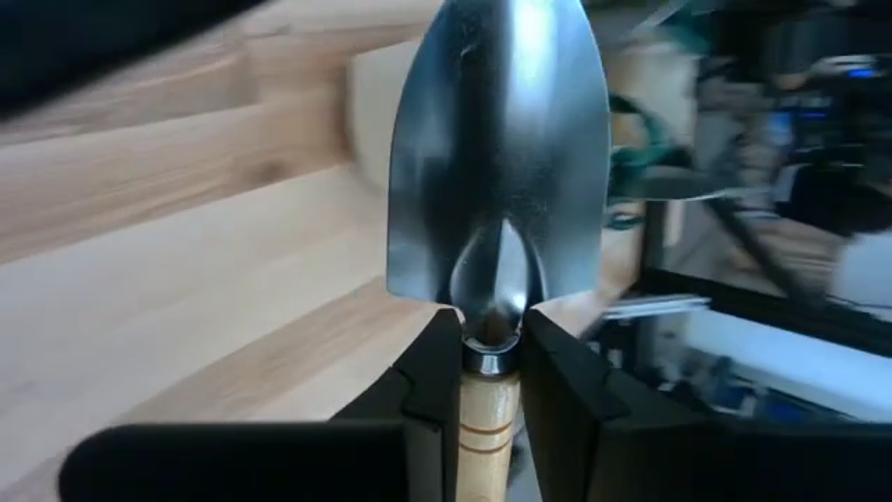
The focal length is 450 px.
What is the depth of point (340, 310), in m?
0.34
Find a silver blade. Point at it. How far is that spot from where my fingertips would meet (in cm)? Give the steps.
Where the fingertips would meet: at (491, 333), depth ≈ 11.0 cm
Silver blade: at (499, 154), depth ≈ 9.5 cm
Ahead = object depth − fingertip depth = 9.5 − 11.0 = -1.5 cm
Right of the fingertips ≈ 0.0 cm
Down from the fingertips ≈ -4.0 cm
Straight-line distance = √(ahead² + right² + down²) = √((-1.5)² + 0.0² + (-4.0)²) = 4.3 cm
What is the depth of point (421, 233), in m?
0.10
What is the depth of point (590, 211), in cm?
10.5
